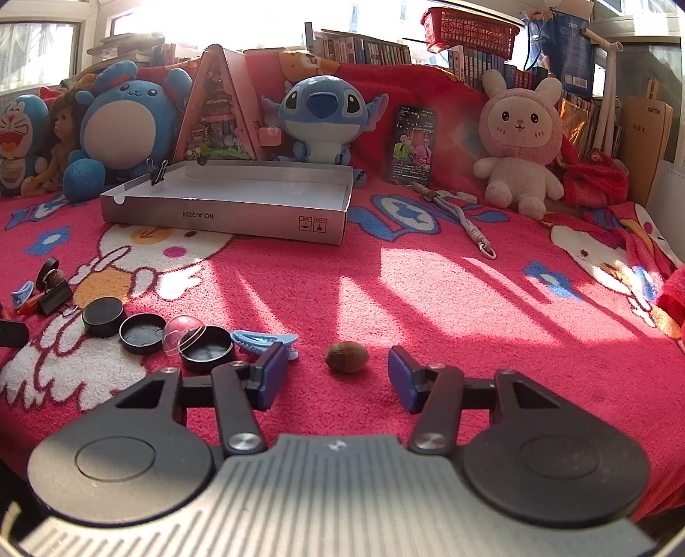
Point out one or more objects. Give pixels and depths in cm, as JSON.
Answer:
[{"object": "small brown nut", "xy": [347, 358], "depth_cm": 17.0}]

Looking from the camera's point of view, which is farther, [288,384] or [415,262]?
[415,262]

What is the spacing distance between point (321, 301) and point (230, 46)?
0.83 meters

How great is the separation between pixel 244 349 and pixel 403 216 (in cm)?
28.8

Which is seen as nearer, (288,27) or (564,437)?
(564,437)

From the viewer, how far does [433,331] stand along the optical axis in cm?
20.7

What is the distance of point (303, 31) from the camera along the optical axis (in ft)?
1.73

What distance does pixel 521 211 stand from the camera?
1.548 feet

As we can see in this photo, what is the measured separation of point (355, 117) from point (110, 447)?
52.5cm

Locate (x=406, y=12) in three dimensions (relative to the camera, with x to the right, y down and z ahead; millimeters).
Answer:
(176, -668, 606)

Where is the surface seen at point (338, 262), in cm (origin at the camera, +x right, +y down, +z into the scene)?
(0.0, -0.9, 28.6)

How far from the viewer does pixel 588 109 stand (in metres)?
0.47

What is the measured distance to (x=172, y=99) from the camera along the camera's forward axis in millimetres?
471

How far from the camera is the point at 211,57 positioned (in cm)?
41.2

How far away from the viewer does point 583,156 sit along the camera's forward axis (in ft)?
1.65

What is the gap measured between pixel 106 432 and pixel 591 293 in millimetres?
403

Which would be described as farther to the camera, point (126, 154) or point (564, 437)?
point (126, 154)

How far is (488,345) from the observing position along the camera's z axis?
0.20 m
